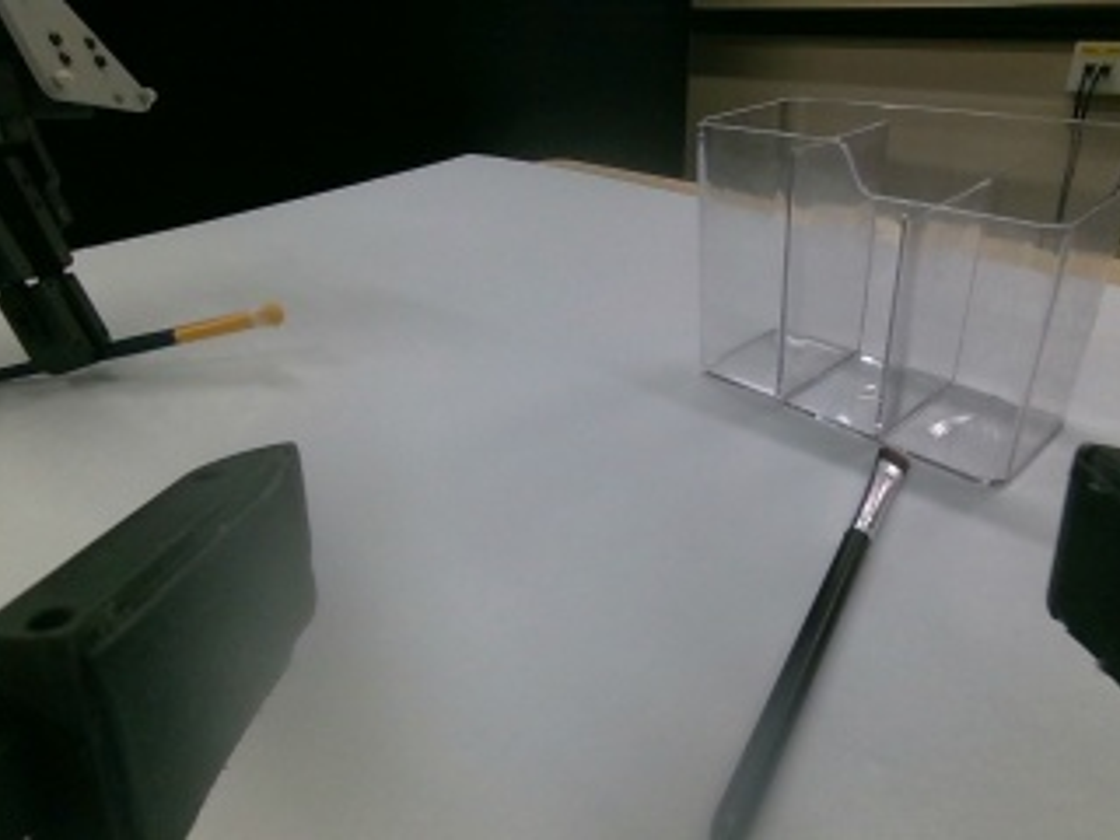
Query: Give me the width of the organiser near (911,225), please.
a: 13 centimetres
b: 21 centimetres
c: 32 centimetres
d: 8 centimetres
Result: a
